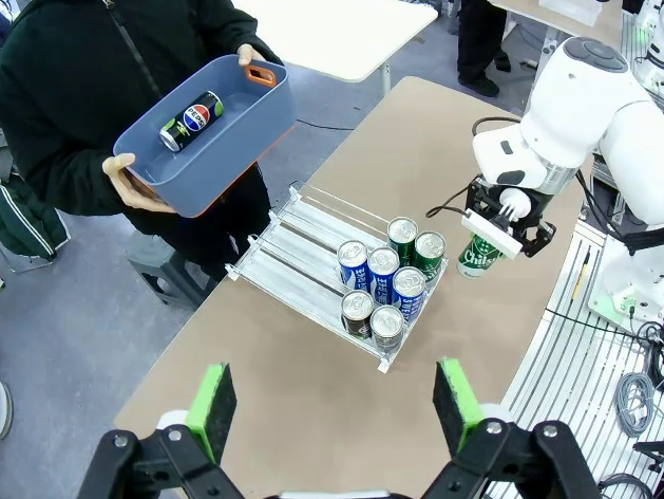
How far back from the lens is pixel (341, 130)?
In this image, the depth of pixel (341, 130) is roughly 2.230 meters.
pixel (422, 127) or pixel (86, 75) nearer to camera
Comparing pixel (422, 127) with pixel (86, 75), the nearer to the camera is pixel (86, 75).
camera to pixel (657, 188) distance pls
Relative to the camera, pixel (657, 188) sits at a depth of 0.277 meters.
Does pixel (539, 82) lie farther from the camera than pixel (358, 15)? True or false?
false
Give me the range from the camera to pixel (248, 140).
Relative to the camera, pixel (248, 140) sits at a depth of 0.572 meters.
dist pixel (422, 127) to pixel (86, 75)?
The distance separating pixel (422, 127) and pixel (86, 75) is roughly 0.781 meters.
